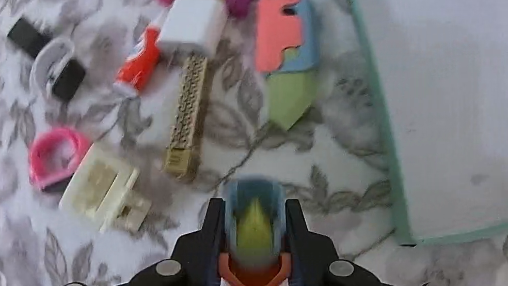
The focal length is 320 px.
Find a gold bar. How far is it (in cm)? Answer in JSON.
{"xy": [188, 117], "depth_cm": 19.4}
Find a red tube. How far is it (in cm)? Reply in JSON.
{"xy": [139, 68], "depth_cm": 21.8}
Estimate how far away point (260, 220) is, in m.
0.10
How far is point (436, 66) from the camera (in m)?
0.19
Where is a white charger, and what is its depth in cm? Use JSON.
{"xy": [193, 26], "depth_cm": 21.4}
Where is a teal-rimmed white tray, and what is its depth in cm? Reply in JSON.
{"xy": [490, 78], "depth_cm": 18.3}
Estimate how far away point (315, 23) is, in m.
0.21
